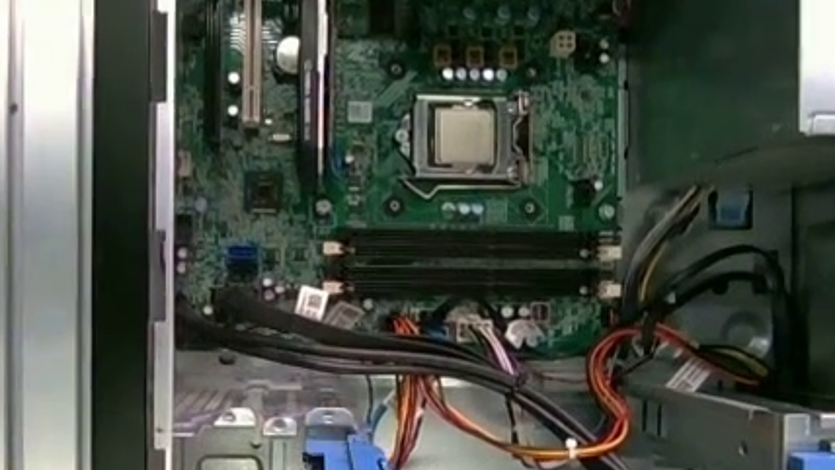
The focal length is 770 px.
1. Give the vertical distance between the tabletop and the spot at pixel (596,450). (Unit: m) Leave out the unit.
0.099
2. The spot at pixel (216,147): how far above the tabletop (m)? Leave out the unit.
0.017
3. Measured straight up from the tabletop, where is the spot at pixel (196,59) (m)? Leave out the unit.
0.017
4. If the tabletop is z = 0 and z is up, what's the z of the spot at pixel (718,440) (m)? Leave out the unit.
0.114
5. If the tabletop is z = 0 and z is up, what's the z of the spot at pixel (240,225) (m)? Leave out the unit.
0.017
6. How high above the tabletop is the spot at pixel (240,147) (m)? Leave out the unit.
0.017
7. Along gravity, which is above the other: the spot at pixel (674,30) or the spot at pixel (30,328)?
spot at pixel (674,30)
